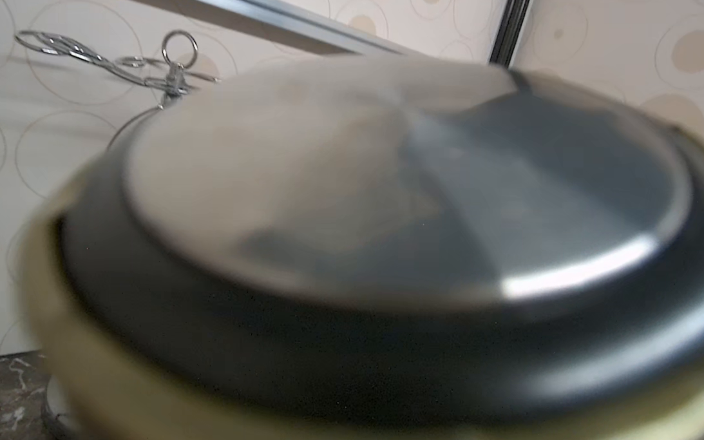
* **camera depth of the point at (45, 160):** 504 millimeters
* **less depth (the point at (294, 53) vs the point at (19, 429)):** the point at (19, 429)
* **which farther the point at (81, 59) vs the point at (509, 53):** the point at (509, 53)
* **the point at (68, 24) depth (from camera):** 463 millimeters
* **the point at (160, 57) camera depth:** 518 millimeters
